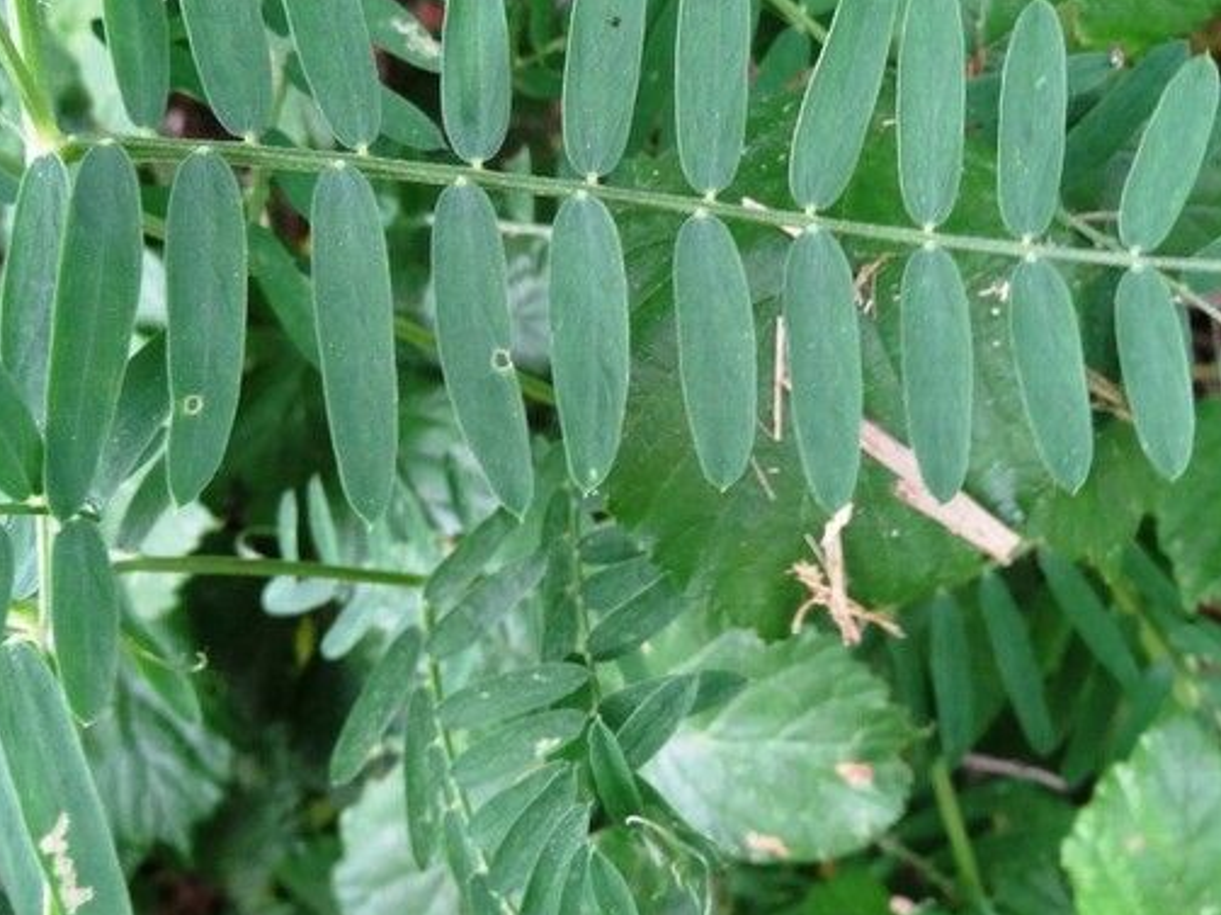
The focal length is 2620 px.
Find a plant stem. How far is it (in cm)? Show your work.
Position in the image: (265, 569)
Endpoints: (115, 561), (423, 578)
Size in pixels = sqrt((423 - 115)**2 + (578 - 561)**2) = 308 px
Actual size ~ 2.6 cm
Distance = focal length * actual size / size in pixels = 2620 * 2.6 / 308 = 22.1 cm
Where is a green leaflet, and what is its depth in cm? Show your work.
Position in the image: (88, 321)
Endpoints: (64, 515), (112, 146)
Size in pixels = sqrt((112 - 64)**2 + (515 - 146)**2) = 372 px
Actual size ~ 2.5 cm
Distance = focal length * actual size / size in pixels = 2620 * 2.5 / 372 = 17.6 cm
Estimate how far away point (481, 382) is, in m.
0.185
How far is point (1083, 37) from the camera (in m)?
0.237
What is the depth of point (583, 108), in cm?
19.2
